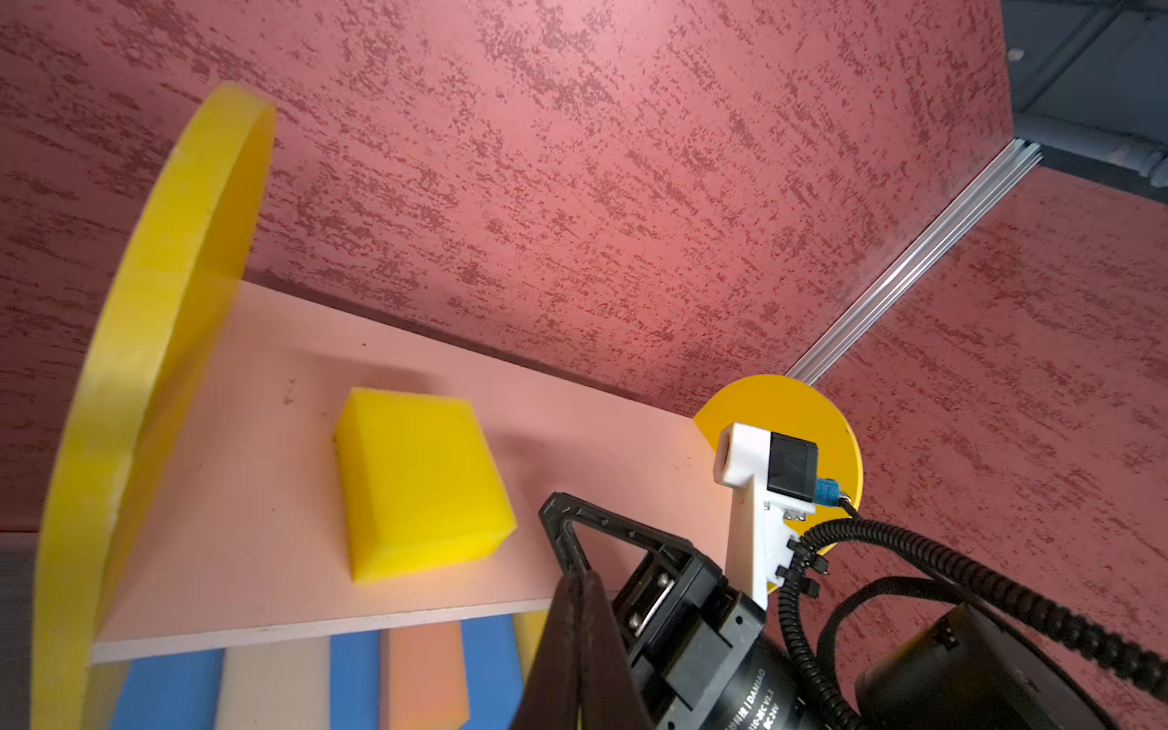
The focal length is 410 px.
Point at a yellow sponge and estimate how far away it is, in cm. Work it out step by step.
Location: (427, 505)
Endpoints: (415, 394), (436, 567)
Span in pixels = sqrt((436 - 415)^2 + (567 - 394)^2) = 174 px
Physical span: about 8.6 cm
Depth = focal length * physical span / span in pixels = 410 * 8.6 / 174 = 20.3 cm
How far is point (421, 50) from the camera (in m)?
0.29
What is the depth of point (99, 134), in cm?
26.7
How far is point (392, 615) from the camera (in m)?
0.18
